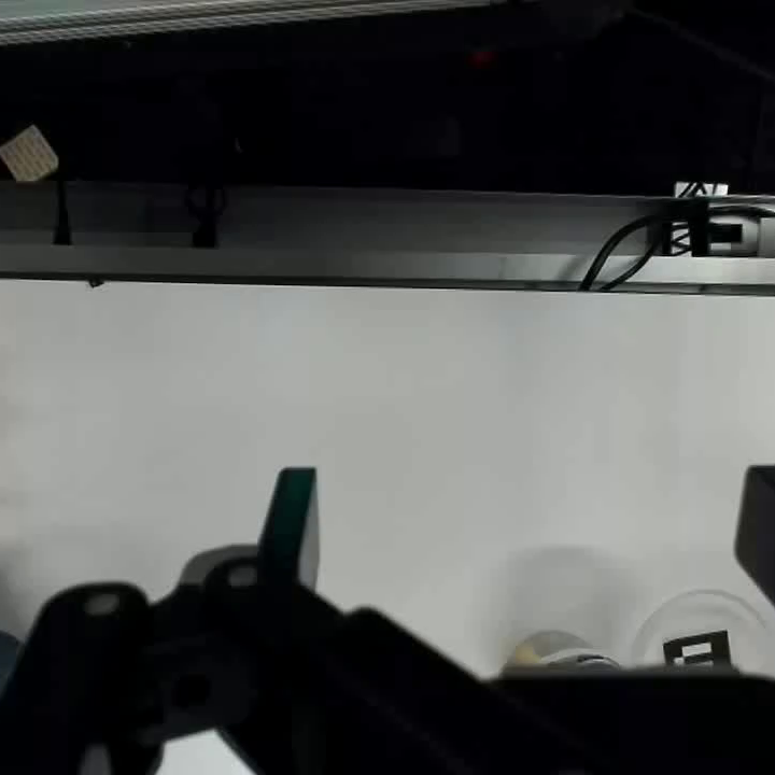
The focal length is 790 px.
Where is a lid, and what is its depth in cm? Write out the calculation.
Position in the image: (703, 638)
Endpoints: (642, 626), (766, 632)
Size in pixels = sqrt((766 - 642)**2 + (632 - 626)**2) = 124 px
Real size ~ 10.3 cm
Depth = focal length * real size / size in pixels = 790 * 10.3 / 124 = 65.6 cm
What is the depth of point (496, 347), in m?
0.61
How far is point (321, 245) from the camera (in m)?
0.77
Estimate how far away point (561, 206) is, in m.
0.78
